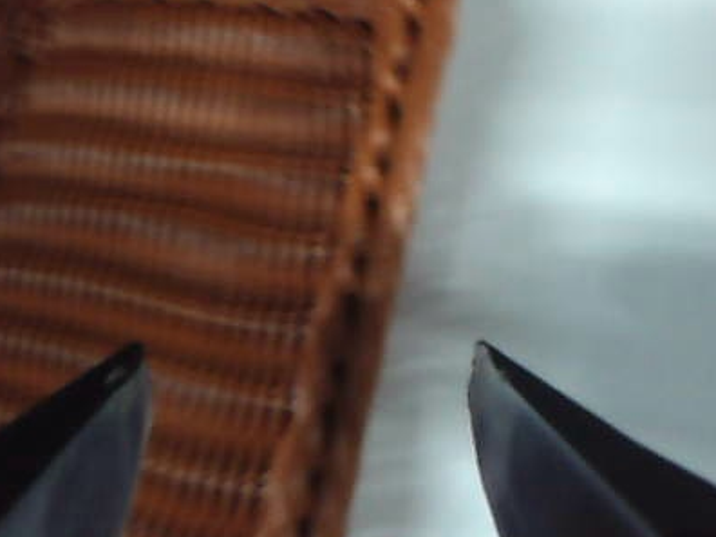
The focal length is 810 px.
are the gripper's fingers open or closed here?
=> the gripper is open, with a wide gap between its two fingers.
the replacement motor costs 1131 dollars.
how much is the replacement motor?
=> 1131 dollars
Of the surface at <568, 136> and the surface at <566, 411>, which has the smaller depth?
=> the surface at <566, 411>
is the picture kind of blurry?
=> yes, it's blurry
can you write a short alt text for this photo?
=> a blurry close-up of a brown woven item with a braided edge on a pale surface.
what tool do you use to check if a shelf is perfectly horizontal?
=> a spirit level
